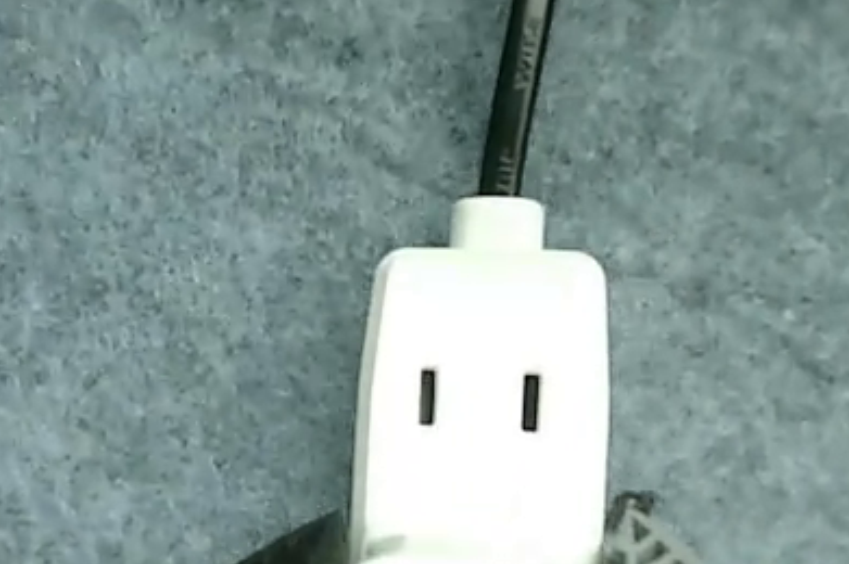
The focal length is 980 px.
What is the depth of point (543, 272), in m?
0.11
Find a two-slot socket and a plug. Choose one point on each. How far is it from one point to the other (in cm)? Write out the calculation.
Two-slot socket: pixel (428, 374), depth ≈ 11.4 cm
Plug: pixel (480, 434), depth ≈ 11.2 cm
Difference across the image ≈ 0.9 cm
Depth difference = 11.4 - 11.2 = 0.2 cm
Distance = sqrt(difference across the image^2 + depth difference^2) = sqrt(0.9^2 + 0.2^2) = 0.9 cm
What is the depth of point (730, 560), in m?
0.13
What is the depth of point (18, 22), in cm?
14.8
